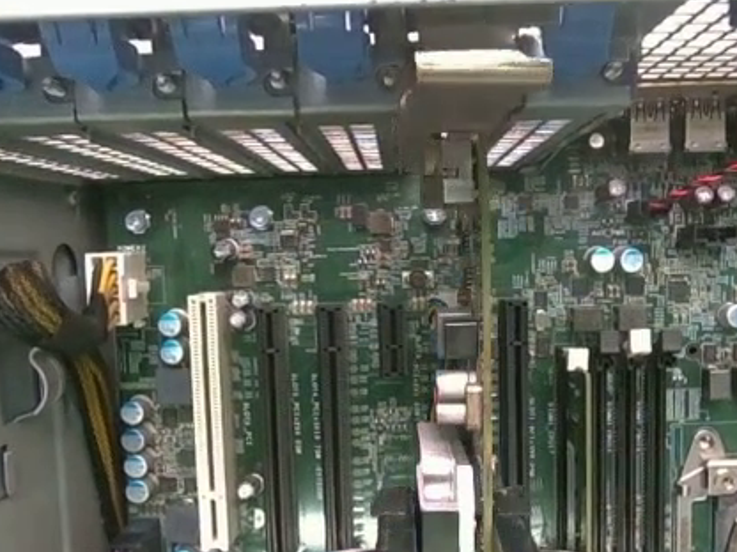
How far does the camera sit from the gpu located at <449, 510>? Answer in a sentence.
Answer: The depth is 12.7 cm.
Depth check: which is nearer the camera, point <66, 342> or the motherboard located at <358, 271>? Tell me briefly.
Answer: Should be point <66, 342>.
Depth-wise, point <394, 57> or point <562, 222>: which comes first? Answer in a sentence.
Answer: Point <394, 57> sits closer.
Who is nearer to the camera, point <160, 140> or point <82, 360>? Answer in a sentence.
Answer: Point <160, 140> is closest.
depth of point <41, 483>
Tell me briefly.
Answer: Depth: 21.0 cm.
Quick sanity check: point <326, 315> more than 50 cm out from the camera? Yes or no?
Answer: no
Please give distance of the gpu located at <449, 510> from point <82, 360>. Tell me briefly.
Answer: 14.1 cm
